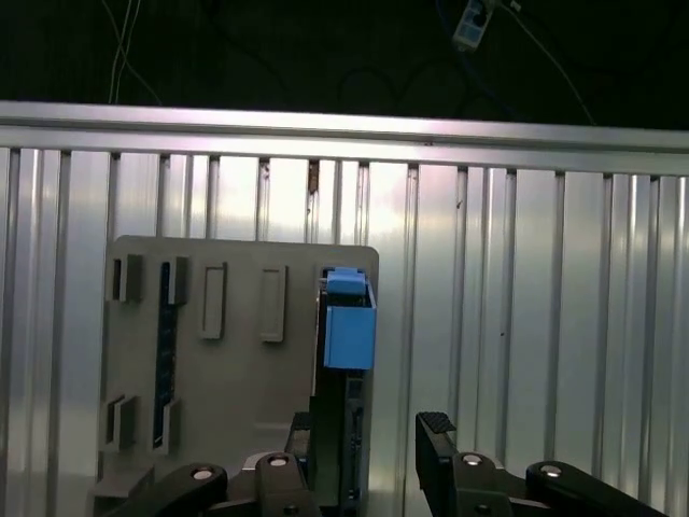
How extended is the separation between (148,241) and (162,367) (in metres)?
0.10

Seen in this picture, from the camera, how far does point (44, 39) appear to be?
1.16m

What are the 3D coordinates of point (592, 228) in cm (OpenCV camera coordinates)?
(20.5, -2.8, 34.6)

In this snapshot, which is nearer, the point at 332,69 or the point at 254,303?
the point at 254,303

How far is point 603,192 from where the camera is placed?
348mm

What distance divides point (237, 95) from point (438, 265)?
3.261ft

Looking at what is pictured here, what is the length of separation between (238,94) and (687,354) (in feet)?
3.66

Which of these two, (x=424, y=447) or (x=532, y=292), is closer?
(x=424, y=447)

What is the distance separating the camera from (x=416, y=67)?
3.789ft

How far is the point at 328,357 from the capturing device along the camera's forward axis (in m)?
0.18

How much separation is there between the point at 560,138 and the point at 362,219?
0.567 feet

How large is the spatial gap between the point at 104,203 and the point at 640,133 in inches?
17.17

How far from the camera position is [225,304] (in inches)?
13.06

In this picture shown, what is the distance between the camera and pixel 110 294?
310 millimetres

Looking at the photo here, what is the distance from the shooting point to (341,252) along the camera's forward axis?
0.34 metres

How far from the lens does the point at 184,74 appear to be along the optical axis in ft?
3.78

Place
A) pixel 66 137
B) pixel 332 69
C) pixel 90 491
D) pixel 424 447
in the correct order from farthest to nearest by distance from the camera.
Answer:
pixel 332 69, pixel 66 137, pixel 90 491, pixel 424 447

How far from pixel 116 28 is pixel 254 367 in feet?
4.03

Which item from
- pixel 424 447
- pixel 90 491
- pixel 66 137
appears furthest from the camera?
pixel 66 137

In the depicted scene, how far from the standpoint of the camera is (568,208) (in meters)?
0.35

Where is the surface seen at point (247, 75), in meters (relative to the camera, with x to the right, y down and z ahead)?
(-0.257, -0.507, 1.151)

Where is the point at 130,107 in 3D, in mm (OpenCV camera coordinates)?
(-170, -126, 340)

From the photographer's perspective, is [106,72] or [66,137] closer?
[66,137]
